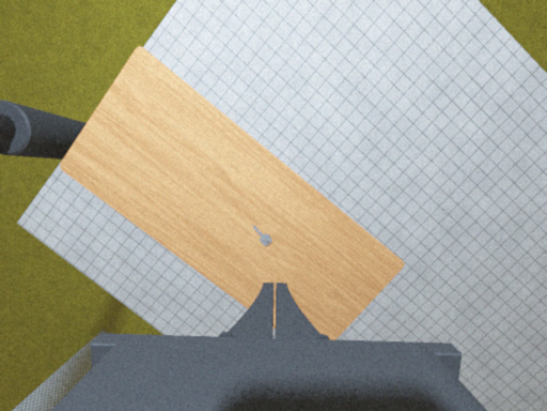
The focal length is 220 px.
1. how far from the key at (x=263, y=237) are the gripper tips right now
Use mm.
277 mm
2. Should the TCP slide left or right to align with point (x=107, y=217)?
left
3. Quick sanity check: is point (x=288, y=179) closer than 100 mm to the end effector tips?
no
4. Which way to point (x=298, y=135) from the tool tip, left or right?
right
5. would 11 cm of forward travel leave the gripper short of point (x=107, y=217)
yes
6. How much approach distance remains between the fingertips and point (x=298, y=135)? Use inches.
10.9 in
